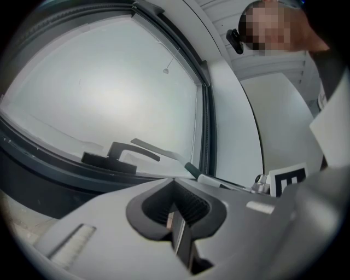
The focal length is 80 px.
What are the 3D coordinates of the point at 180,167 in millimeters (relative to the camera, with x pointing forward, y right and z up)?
(358, 25, -124)

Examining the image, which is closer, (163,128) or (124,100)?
(124,100)

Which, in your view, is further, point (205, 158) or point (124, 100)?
point (205, 158)

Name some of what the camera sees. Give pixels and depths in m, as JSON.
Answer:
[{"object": "squeegee", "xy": [164, 153], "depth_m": 0.244}]

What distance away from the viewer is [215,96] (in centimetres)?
60.3

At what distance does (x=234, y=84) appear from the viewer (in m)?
0.510

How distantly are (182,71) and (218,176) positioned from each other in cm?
73.0

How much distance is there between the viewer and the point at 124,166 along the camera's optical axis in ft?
0.509

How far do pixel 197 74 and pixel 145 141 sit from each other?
633 millimetres

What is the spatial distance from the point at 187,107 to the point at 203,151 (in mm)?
268

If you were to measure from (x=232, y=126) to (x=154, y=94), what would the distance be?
0.464m

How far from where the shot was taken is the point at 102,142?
15.3 centimetres

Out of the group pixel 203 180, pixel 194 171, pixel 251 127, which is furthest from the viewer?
pixel 251 127

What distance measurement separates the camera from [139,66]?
23.9cm

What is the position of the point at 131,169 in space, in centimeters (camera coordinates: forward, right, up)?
(16.8, -9.6, -6.5)

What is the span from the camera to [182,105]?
1.415 ft

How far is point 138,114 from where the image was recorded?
23.3 centimetres

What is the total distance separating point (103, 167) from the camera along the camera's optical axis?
0.123 meters
